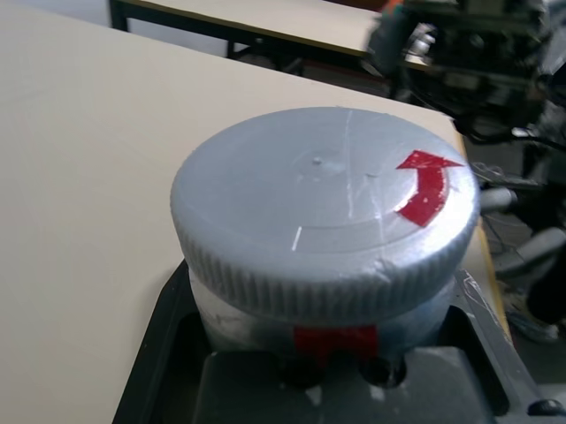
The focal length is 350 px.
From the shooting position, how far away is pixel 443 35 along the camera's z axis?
0.749 ft

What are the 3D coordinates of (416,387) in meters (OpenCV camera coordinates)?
(0.022, 0.029, 0.057)

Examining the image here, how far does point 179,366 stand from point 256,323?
24mm

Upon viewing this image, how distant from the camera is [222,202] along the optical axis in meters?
0.067

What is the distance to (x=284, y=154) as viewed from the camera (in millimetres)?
78

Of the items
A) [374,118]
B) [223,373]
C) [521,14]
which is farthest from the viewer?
[521,14]

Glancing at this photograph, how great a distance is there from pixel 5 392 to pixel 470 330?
8.63 inches

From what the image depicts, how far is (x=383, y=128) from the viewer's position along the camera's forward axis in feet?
0.280

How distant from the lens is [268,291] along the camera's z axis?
5.7 centimetres

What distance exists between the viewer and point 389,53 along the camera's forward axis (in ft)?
0.799

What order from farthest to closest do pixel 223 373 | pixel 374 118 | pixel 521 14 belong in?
pixel 521 14 > pixel 374 118 > pixel 223 373

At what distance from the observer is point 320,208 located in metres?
0.064

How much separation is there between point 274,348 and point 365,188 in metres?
0.035

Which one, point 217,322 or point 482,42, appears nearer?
point 217,322

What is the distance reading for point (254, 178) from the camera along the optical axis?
0.072 m

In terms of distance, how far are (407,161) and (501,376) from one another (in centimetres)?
4.5

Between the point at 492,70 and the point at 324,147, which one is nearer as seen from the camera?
the point at 324,147

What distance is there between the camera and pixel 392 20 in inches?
9.32

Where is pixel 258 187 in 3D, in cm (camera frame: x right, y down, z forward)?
(-0.5, -0.5, 6.9)

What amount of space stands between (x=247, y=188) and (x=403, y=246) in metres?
0.031

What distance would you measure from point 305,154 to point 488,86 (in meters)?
0.217

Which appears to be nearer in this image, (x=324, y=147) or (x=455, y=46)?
(x=324, y=147)

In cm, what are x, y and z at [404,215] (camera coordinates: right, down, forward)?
(2.1, 0.0, 6.2)
